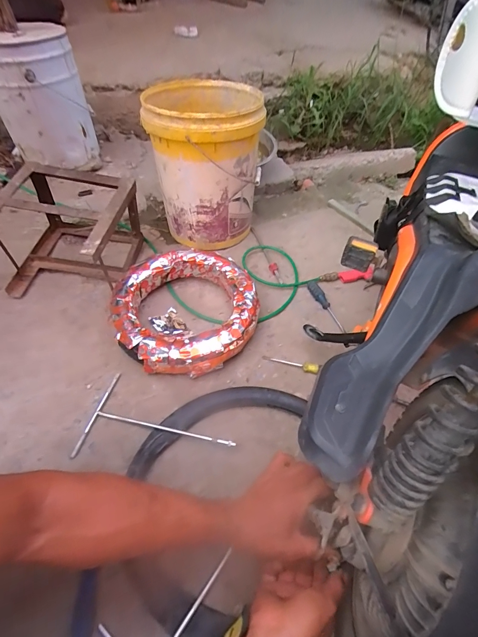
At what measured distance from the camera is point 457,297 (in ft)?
1.358

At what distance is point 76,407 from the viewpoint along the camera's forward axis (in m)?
0.675

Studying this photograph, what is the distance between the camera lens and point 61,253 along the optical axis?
1001 mm

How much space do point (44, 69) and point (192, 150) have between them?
0.669m

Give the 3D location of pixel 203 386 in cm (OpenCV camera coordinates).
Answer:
(-7.9, 15.3, 72.7)

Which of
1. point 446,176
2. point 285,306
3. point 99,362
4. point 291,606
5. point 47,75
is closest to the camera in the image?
point 291,606

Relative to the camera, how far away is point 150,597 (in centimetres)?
48.7

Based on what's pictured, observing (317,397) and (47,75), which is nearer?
(317,397)

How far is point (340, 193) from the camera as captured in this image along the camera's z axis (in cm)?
128.4

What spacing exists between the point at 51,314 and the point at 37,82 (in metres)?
0.781

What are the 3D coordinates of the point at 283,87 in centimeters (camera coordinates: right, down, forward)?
(22.8, -118.7, 166.2)

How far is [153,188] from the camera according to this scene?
3.950 feet

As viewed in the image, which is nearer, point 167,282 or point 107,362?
point 107,362

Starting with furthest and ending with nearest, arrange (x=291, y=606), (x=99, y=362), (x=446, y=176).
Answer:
(x=99, y=362)
(x=446, y=176)
(x=291, y=606)

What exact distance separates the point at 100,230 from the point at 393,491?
2.357 feet

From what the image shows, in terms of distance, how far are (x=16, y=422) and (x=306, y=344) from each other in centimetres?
64.8

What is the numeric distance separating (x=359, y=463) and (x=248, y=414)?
36.9cm

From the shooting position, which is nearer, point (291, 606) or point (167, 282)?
point (291, 606)

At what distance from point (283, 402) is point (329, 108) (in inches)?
62.50

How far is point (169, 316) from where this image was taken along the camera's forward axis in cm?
85.1

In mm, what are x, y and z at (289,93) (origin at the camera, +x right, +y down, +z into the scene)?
(253, -1130, 1630)

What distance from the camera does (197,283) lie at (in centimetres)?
92.6

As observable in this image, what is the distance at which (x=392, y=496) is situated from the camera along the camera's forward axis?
272 millimetres
